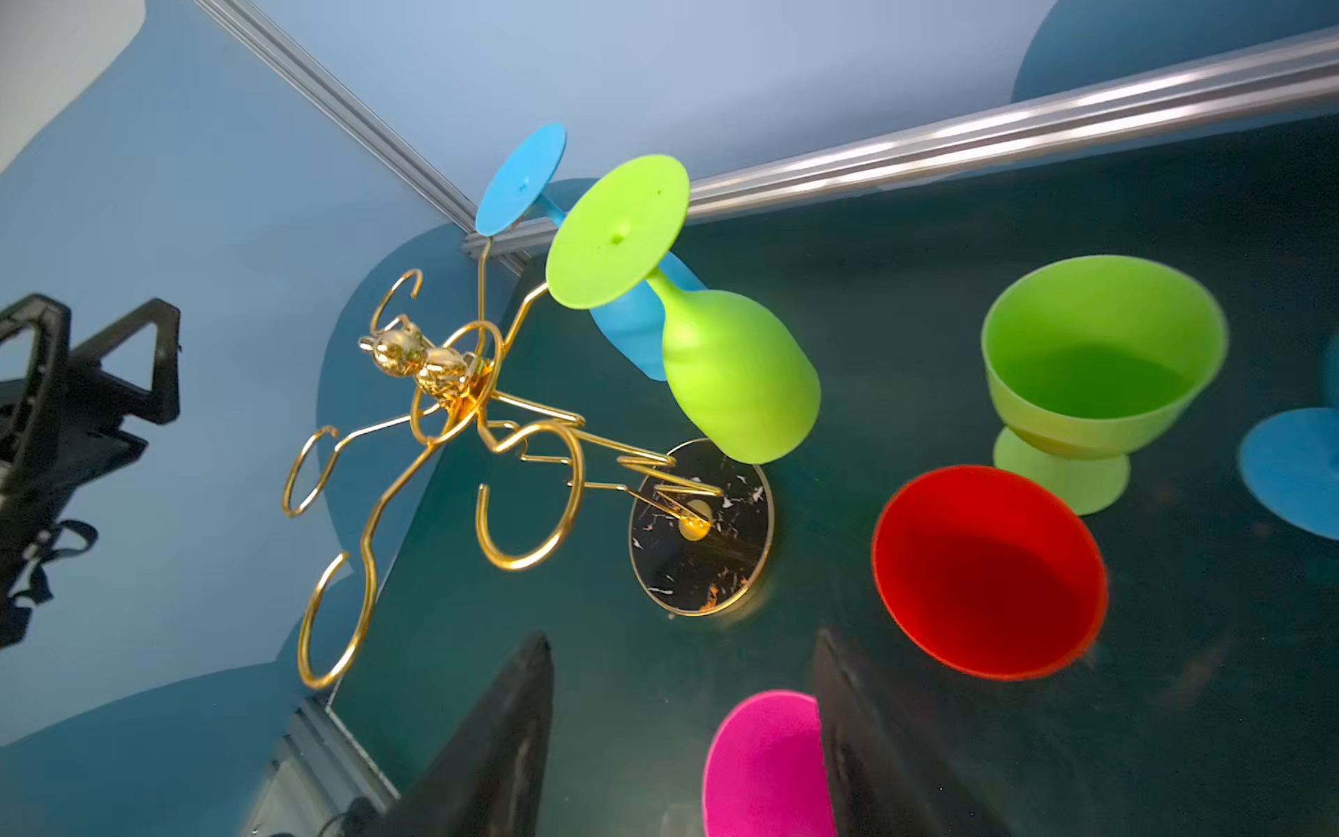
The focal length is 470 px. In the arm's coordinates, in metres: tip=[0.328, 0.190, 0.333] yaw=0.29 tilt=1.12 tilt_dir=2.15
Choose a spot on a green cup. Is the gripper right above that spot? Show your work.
Green cup: pixel (1104, 335)
Going straight down, the gripper lands at: (904, 690)
Offset right in the image ~ 0.157 m
Offset up in the image ~ 0.147 m
Image right, in the arm's axes = (cos(yaw), sin(yaw)) = (cos(0.29), sin(0.29)) = (0.958, 0.286)
Image up, in the arm's axes = (-sin(yaw), cos(yaw)) = (-0.286, 0.958)
Move = offset right * image right + offset up * image up = 0.157 * (0.958, 0.286) + 0.147 * (-0.286, 0.958) = (0.108, 0.186) m
Goal = tip + move = (0.328, 0.190) + (0.108, 0.186) = (0.436, 0.376) m
Length of the move = sqrt(0.108**2 + 0.186**2) = 0.215 m
Lined up (within 0.02 m)? 0.215 >= 0.02, so no
